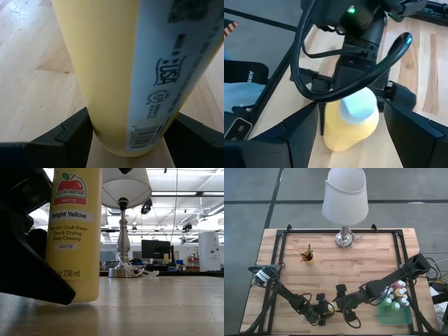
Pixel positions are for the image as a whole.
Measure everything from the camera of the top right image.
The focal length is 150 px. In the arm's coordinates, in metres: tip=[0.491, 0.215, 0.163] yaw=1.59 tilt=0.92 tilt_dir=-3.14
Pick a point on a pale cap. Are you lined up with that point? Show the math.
Pale cap: at (356, 104)
Where the gripper would land if lowered straight down: (353, 114)
Gap right in the picture ≈ 0.002 m
Gap up in the picture ≈ 0.008 m
Picture right, in the arm's axes = (cos(yaw), sin(yaw)) = (cos(1.59), sin(1.59)) = (-0.019, 1.000)
Picture up, in the arm's axes = (-sin(yaw), cos(yaw)) = (-1.000, -0.019)
Move = gap right × picture right + gap up × picture up = 0.002 × (-0.019, 1.000) + 0.008 × (-1.000, -0.019) = (-0.008, 0.002) m
Goal = tip + move = (0.491, 0.215) + (-0.008, 0.002) = (0.483, 0.217) m
Distance to move = √((-0.008)² + 0.002²) = 0.008 m
Lined up (within 0.02 m)? 0.008 < 0.02, so yes
